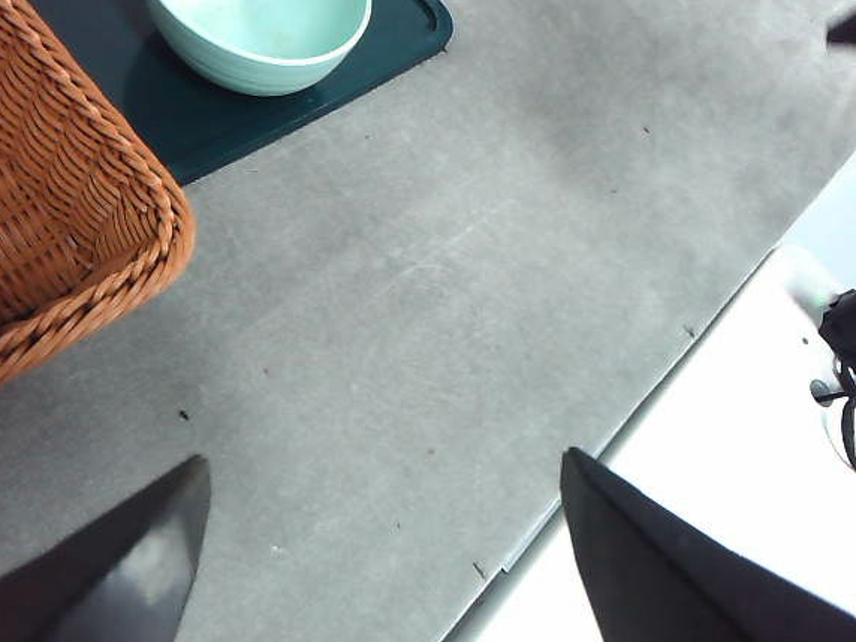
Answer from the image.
- Panning which way, right or left, would be sensible if you want the wicker basket at (83,223) centred in the shot?
- Left
- If you kept only the pixel columns with index above width / 2, would the bowl at (262,21) still be visible?
- No
- Poking the bowl at (262,21) so it moves toward the image's vertical centre line: left or right side?
- Left
